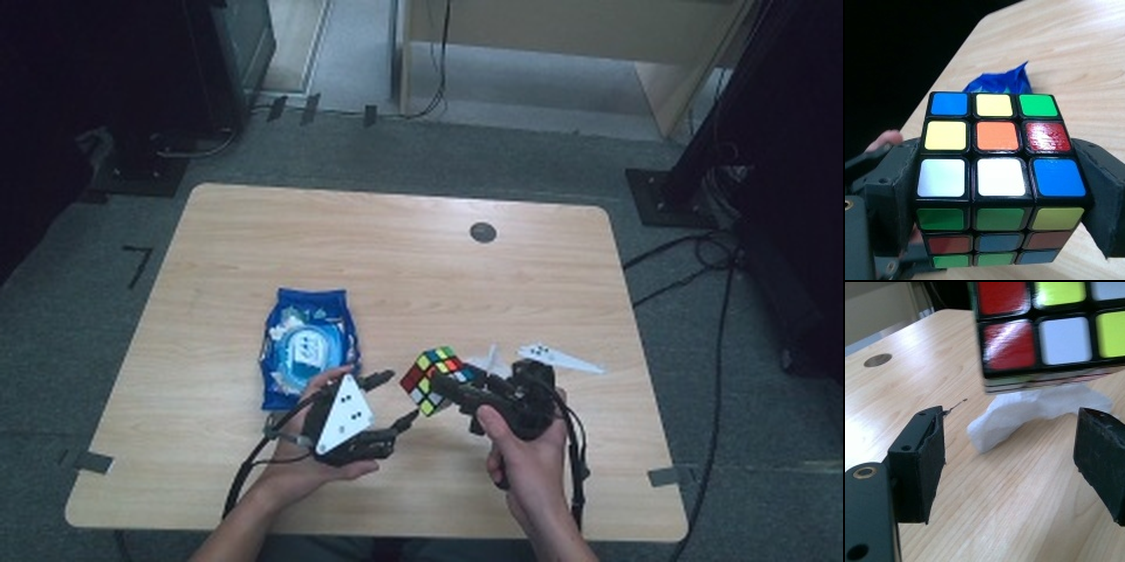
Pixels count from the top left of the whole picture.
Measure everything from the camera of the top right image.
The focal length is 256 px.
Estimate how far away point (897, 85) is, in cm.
107.0
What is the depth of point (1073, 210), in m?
0.08
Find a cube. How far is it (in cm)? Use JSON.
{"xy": [998, 145], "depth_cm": 9.3}
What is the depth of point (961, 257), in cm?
10.4
